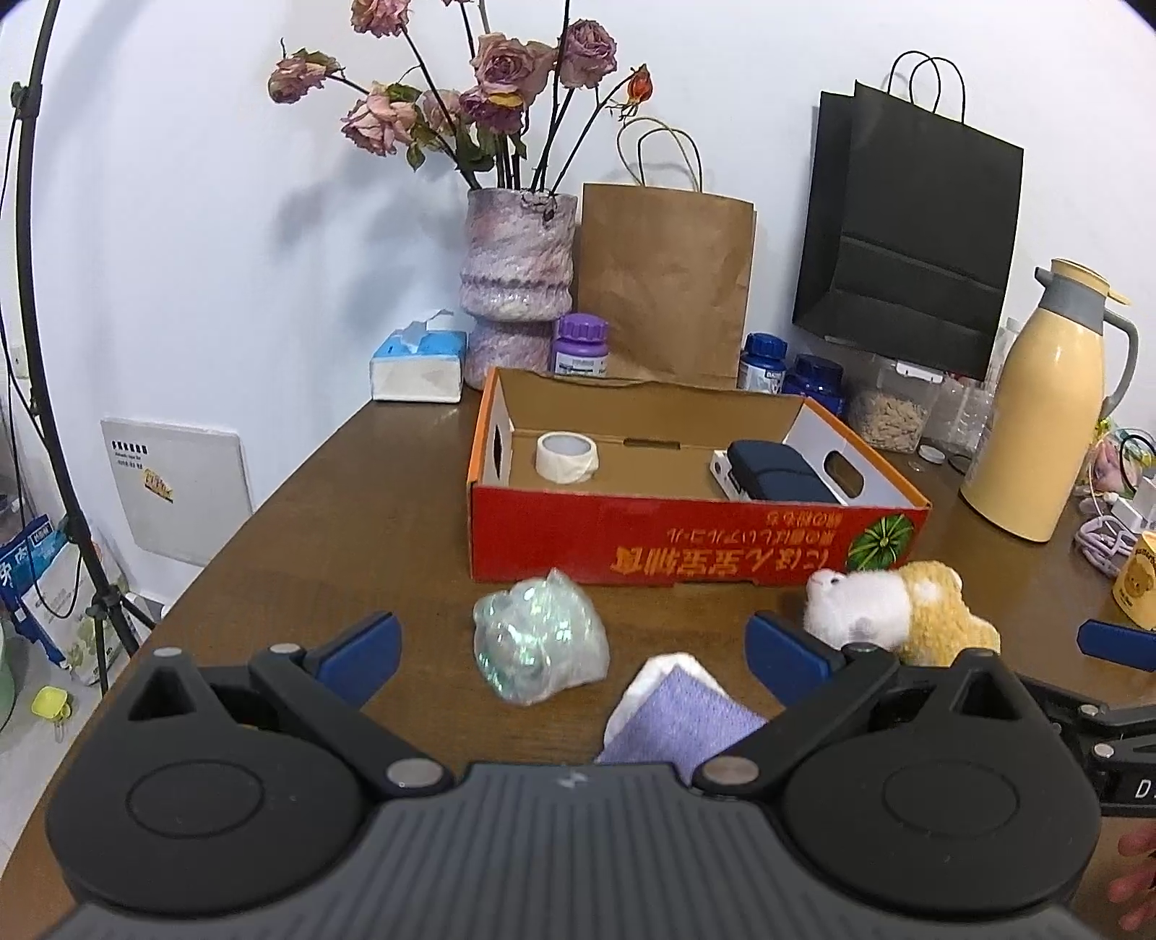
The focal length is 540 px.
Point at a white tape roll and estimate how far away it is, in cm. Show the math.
Pixel: (568, 458)
Opposite edges: (535, 458), (597, 458)
Apparent size = 597 - 535 = 62 px
Real size ~ 5.2 cm
Distance = focal length * real size / apparent size = 540 * 5.2 / 62 = 45.3 cm
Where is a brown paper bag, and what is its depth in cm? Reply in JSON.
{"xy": [664, 259], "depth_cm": 58.1}
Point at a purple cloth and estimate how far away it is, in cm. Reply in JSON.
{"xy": [684, 722], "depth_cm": 22.4}
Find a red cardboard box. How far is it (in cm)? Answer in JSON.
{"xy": [652, 517], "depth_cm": 31.6}
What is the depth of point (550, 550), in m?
0.32
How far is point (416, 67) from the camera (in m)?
0.53
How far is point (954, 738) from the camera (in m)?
0.06
